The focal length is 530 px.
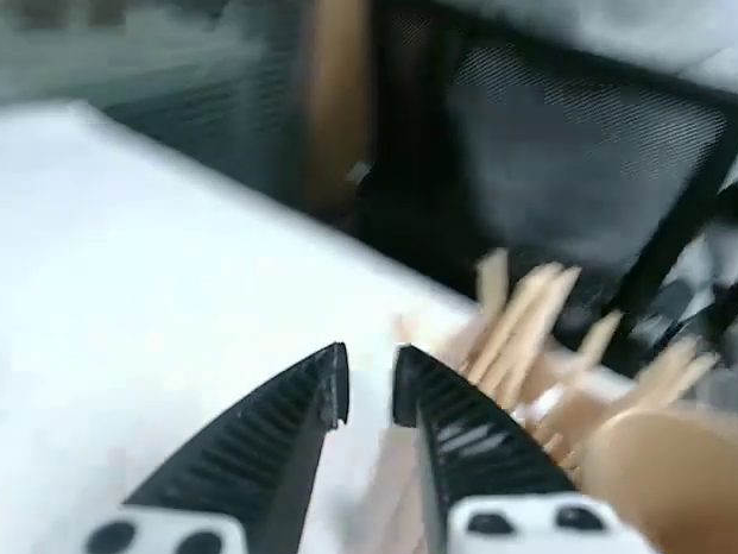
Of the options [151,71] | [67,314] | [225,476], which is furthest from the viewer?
[151,71]

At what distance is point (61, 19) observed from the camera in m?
0.767

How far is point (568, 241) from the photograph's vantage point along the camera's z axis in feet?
2.261

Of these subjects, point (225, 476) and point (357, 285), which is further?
point (357, 285)

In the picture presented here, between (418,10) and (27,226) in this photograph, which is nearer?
(27,226)

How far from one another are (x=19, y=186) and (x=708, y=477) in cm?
57.1

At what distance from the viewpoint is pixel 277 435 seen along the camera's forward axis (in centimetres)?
9.8

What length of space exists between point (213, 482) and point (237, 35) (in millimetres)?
1094

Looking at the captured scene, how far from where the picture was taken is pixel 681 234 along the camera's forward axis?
1.883 ft

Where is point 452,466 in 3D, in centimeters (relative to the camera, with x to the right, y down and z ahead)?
(1.4, 3.2, 9.0)

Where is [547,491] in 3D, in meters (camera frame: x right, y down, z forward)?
(0.028, 0.034, 0.084)

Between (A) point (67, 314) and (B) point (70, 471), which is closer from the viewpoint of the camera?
(B) point (70, 471)

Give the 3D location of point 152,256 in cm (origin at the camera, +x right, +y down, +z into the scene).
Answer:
(-18.5, -1.8, 46.7)

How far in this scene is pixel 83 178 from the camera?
54.0 cm

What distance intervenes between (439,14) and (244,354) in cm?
46.3

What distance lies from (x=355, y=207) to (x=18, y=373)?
0.621 m

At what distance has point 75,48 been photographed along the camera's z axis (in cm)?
78.5

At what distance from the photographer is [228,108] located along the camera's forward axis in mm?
1090

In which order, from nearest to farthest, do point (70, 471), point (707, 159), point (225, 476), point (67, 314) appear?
point (225, 476)
point (70, 471)
point (67, 314)
point (707, 159)

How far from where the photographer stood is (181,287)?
0.442m

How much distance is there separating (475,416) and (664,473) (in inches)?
4.34

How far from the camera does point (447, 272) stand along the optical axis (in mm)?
829

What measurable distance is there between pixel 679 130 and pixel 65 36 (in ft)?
2.629
